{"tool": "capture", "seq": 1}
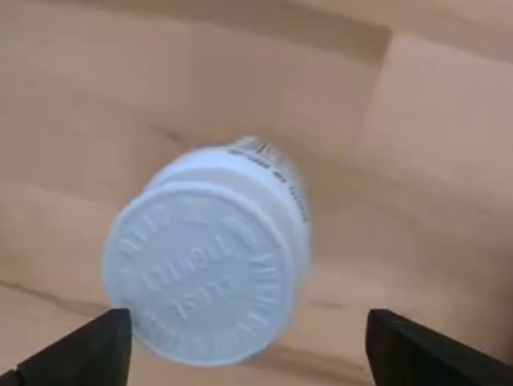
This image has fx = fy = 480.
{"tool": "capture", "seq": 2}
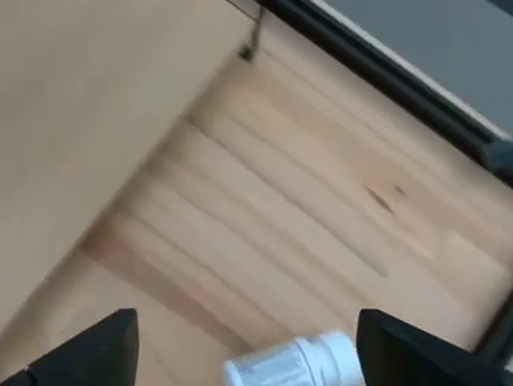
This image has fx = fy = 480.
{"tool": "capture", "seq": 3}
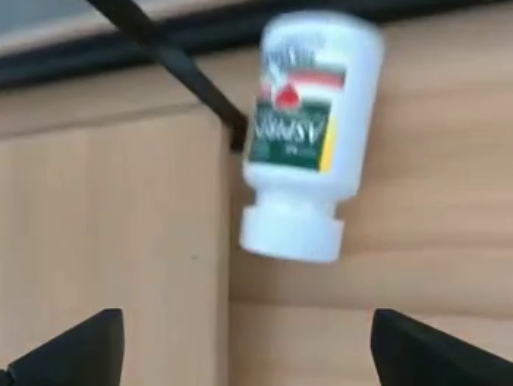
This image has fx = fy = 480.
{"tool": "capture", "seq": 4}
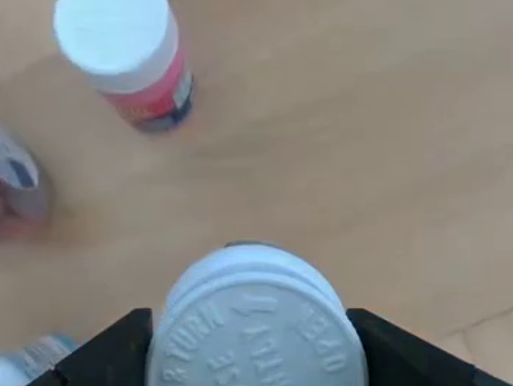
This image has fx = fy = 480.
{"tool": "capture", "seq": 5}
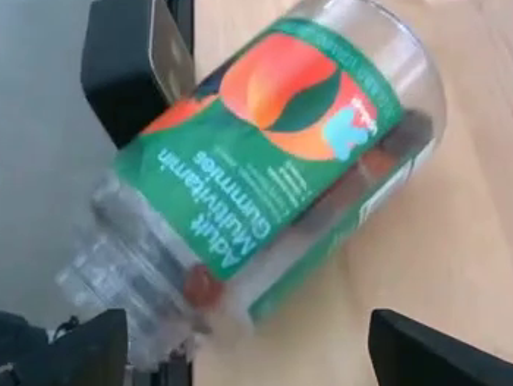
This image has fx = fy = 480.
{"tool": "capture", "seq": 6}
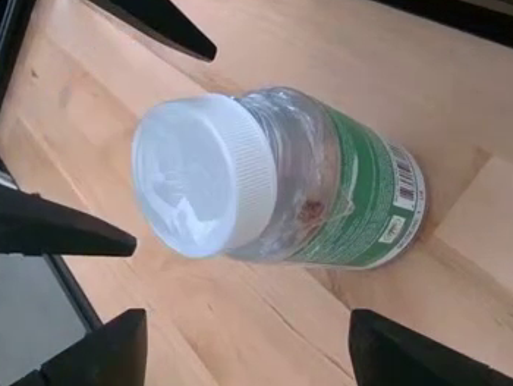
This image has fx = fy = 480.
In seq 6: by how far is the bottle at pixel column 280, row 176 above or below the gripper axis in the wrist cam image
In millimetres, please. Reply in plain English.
That's 26 millimeters up, gripper frame.
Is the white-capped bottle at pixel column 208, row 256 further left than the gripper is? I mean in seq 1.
Yes.
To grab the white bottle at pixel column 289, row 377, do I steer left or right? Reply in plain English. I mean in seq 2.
Right, I think.
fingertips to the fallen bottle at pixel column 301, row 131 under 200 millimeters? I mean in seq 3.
Yes.
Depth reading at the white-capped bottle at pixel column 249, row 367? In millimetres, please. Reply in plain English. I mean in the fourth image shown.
The camera is 91 millimeters from the white-capped bottle at pixel column 249, row 367.
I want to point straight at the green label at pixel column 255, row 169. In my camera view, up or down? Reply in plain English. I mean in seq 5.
Up, in the image.
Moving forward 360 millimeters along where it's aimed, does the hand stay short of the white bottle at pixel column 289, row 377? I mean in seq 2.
No.
